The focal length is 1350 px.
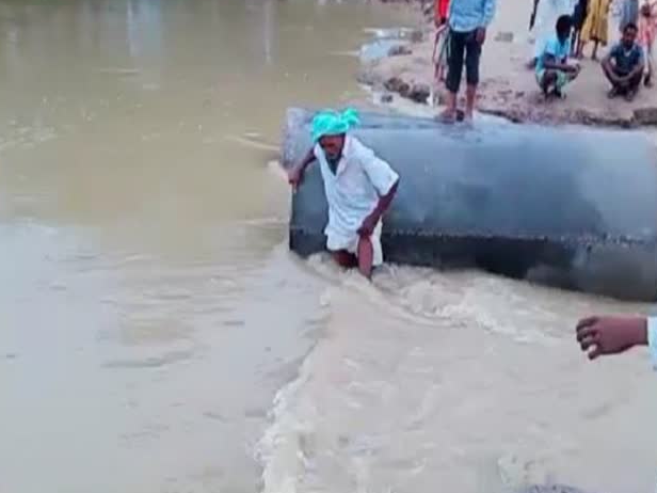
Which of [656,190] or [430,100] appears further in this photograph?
[430,100]

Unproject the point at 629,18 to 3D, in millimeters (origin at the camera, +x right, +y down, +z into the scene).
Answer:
(2827, -2137, 12590)

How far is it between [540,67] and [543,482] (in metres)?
7.14

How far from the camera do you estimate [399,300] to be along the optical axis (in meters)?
6.80

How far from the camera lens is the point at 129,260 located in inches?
290

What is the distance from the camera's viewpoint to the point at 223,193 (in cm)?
872

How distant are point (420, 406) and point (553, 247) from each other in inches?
68.8

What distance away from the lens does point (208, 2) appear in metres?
19.5

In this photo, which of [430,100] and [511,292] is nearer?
[511,292]

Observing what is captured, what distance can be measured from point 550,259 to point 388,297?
34.1 inches

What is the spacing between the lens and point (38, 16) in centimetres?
1746

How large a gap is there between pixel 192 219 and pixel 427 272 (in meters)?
1.74

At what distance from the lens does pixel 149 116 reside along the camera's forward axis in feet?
36.4

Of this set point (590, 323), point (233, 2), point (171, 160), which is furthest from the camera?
point (233, 2)

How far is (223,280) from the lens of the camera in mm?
7122

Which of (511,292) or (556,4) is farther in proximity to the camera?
(556,4)

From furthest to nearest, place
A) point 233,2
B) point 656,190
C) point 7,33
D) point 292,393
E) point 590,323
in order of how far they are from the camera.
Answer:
point 233,2 > point 7,33 > point 656,190 > point 292,393 > point 590,323

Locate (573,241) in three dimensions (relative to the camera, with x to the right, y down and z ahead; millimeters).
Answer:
(1253, -25, 6877)

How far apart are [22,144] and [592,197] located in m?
4.83

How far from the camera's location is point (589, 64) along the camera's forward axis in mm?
12573

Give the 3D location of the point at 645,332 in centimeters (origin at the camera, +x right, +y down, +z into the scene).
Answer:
(65, 17, 273)

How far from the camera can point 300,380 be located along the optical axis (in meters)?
5.74

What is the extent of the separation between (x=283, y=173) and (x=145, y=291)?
7.74 feet
